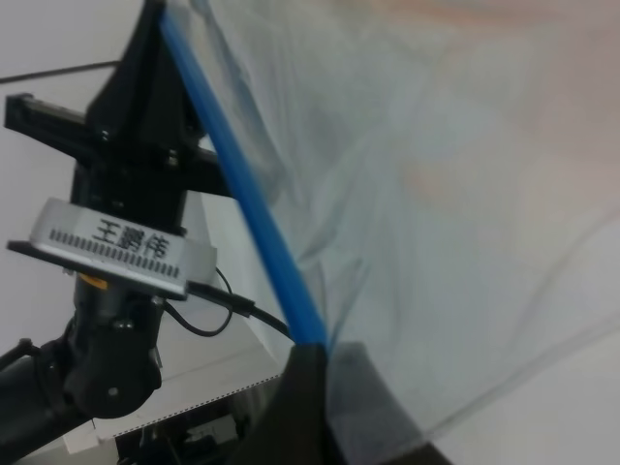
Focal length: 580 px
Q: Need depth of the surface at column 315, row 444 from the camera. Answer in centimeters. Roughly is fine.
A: 8
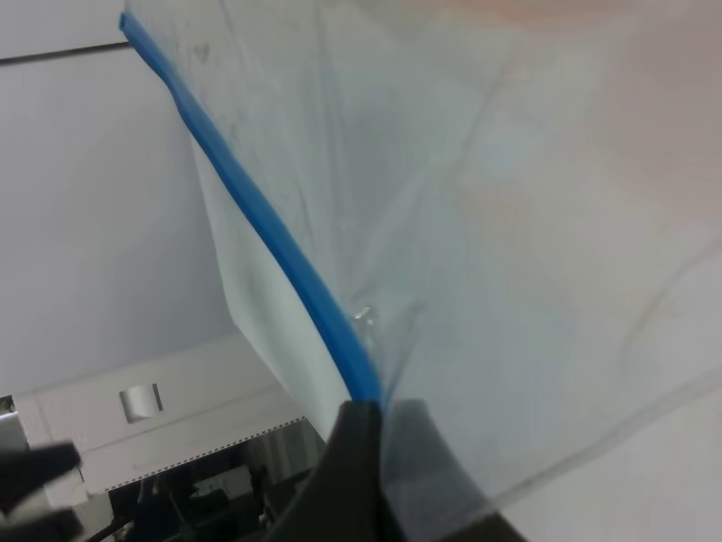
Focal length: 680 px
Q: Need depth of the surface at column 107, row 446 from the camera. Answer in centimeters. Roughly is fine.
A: 127
